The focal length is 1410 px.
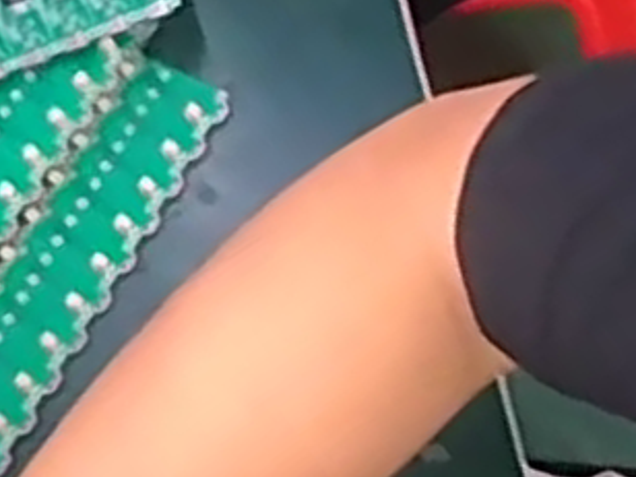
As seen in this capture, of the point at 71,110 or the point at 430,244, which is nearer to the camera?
the point at 430,244

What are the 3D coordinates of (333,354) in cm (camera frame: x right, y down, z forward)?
(0.4, 3.1, 38.3)

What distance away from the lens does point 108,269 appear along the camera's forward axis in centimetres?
58.5

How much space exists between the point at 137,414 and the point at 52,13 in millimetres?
266

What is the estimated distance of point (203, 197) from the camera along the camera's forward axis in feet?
1.957

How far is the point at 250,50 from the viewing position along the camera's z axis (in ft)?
2.013

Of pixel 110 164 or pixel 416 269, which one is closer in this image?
pixel 416 269

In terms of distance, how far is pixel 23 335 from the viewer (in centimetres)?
58.1

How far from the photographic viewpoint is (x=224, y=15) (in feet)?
2.032

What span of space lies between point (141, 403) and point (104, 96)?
243 mm

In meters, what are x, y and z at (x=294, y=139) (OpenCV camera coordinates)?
(-0.010, -0.042, 0.599)

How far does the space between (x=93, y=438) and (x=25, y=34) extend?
26.3cm

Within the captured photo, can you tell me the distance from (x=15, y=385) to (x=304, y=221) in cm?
22.0

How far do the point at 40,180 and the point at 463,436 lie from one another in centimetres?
20.4

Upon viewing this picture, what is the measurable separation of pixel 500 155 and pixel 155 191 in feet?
0.862

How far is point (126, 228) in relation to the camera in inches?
23.29

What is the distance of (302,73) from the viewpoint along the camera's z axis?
0.608 m

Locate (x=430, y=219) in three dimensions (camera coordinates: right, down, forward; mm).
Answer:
(30, -5, 381)

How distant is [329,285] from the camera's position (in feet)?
1.270

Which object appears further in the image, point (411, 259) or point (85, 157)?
point (85, 157)

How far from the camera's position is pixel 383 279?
0.382 metres
